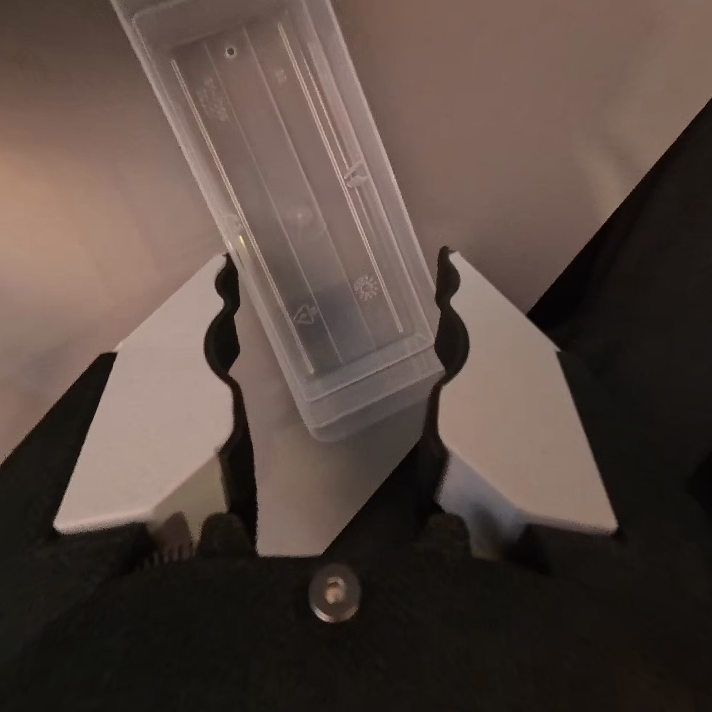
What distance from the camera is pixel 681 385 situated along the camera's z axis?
0.208 m

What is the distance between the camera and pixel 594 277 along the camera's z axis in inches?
7.45

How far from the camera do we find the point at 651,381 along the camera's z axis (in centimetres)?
20.5

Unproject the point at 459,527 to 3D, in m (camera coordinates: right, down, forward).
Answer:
(0.014, 0.023, 0.063)

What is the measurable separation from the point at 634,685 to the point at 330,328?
138 millimetres

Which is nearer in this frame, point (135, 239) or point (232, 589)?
point (232, 589)

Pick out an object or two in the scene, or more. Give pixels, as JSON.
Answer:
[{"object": "clear drawer", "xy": [270, 169]}]

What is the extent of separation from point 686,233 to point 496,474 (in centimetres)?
19.1

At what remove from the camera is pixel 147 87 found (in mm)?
137

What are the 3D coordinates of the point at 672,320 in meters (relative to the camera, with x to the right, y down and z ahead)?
(0.143, -0.019, 0.200)

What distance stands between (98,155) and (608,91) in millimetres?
202

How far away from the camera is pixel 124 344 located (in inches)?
3.55

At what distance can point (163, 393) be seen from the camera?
8.0cm

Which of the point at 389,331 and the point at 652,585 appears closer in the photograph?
the point at 652,585

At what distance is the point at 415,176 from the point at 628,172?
0.305 ft

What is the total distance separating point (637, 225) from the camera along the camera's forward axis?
0.612 feet

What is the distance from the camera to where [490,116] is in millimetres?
160
